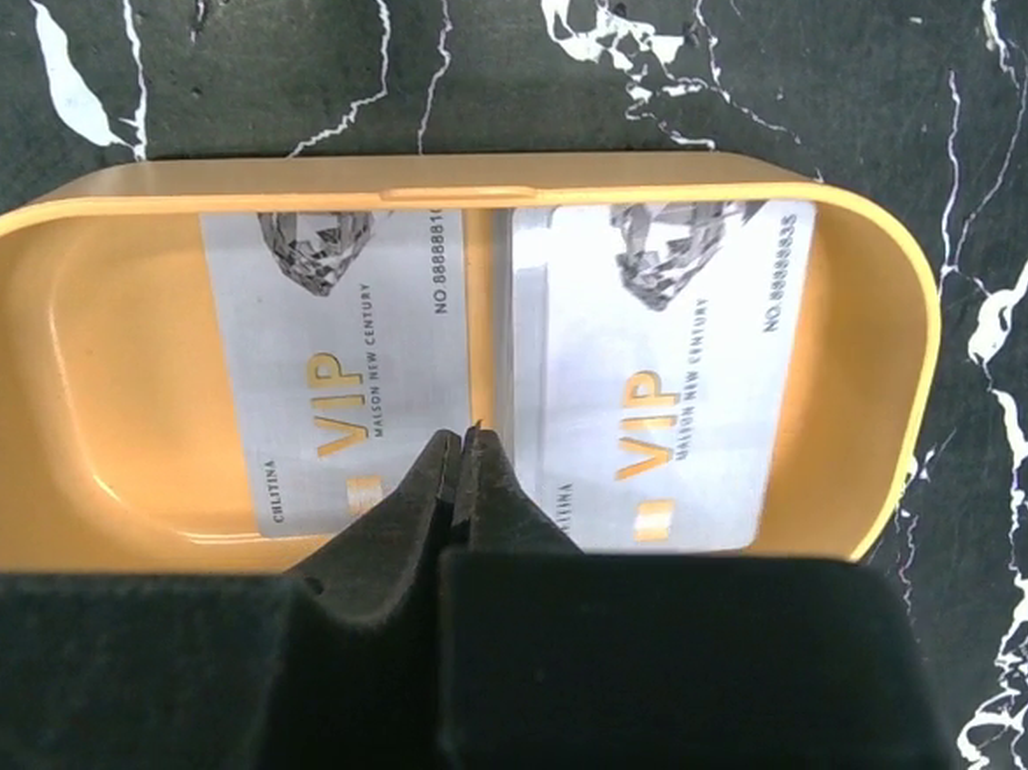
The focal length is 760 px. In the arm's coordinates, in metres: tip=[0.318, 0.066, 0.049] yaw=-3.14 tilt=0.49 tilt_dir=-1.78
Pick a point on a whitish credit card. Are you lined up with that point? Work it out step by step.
Whitish credit card: pixel (656, 286)
Spot straight below the gripper: (450, 380)
Offset right in the picture ≈ 0.040 m
Offset up in the picture ≈ 0.029 m
Picture right, in the arm's axes = (cos(yaw), sin(yaw)) = (cos(-3.14), sin(-3.14)) = (-1.000, -0.002)
Picture up, in the arm's axes = (-sin(yaw), cos(yaw)) = (0.002, -1.000)
Move = offset right × picture right + offset up × picture up = 0.040 × (-1.000, -0.002) + 0.029 × (0.002, -1.000) = (-0.040, -0.029) m
Target = tip + move = (0.318, 0.066) + (-0.040, -0.029) = (0.278, 0.037) m
Length of the move = √((-0.040)² + (-0.029)²) = 0.049 m
Lined up (within 0.02 m)? 0.049 ≥ 0.02, so no
